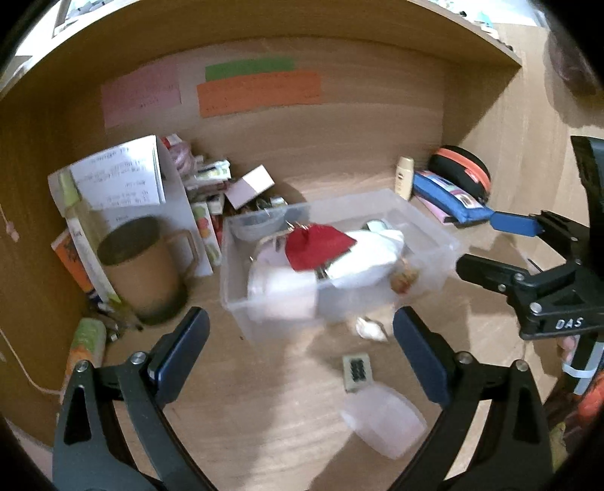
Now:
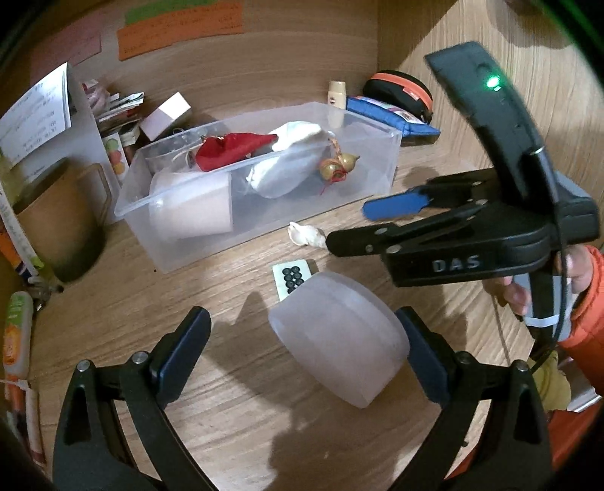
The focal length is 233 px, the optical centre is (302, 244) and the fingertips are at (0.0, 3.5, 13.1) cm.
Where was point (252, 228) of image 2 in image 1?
[326, 315]
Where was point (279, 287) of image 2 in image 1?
[347, 375]
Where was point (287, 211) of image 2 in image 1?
[356, 302]
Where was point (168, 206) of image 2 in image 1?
[268, 304]
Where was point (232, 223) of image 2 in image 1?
[314, 316]
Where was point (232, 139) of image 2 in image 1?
[316, 232]
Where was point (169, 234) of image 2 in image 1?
[261, 318]
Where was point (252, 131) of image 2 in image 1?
[333, 224]
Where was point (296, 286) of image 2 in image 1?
[359, 376]
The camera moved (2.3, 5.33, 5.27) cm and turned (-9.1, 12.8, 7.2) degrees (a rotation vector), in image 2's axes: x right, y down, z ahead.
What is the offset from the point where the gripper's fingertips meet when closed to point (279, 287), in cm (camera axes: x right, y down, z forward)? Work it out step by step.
Match in image 1: (347, 375)
Lens distortion: too large to triangulate
Estimated depth ≈ 14.8 cm
Right of the camera = (x − centre x) × depth ÷ focal length = (279 − 302) × 14.8 ÷ 233 = -1.5 cm
Down from the camera = (y − centre y) × depth ÷ focal length = (287 − 244) × 14.8 ÷ 233 = 2.7 cm
From the fingertips = (right, down, depth) − fingertips = (-1.5, 2.7, 14.8) − (0.0, 3.5, 13.1) = (-1.5, -0.8, 1.7) cm
Between the fingers? no
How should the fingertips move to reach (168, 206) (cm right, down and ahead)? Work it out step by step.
Match in image 1: (268, 304)
Lens distortion: too large to triangulate
Estimated depth ≈ 14.0 cm
Right of the camera ≈ -9.2 cm
Down from the camera ≈ -2.6 cm
From the fingertips = (right, down, depth) − fingertips = (-9.2, -2.6, 14.0) − (0.0, 3.5, 13.1) = (-9.2, -6.1, 0.9) cm
Between the fingers? no
